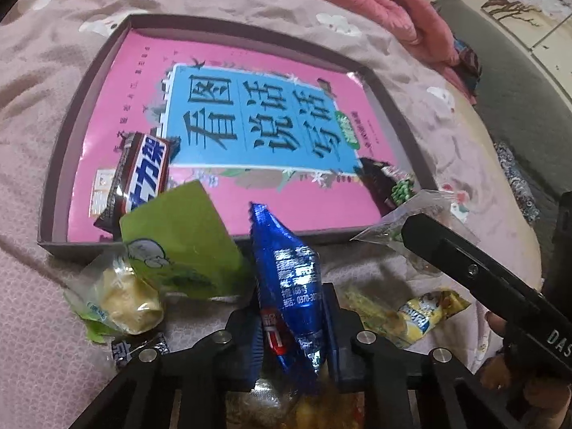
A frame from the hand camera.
### which way should the green packet at (177, 241) move sideways to be horizontally centered in the image? pick one please.
[1] left
[2] right
[2]

### Which way along the image's horizontal axis does the green packet at (177, 241) need to go to meet the blue foil snack packet at (290, 284)? Pick left or right.
[1] left
[2] right
[2]

### Based on the image, is the blue foil snack packet at (290, 284) less than 47 mm across?
[1] Yes
[2] No
[1]

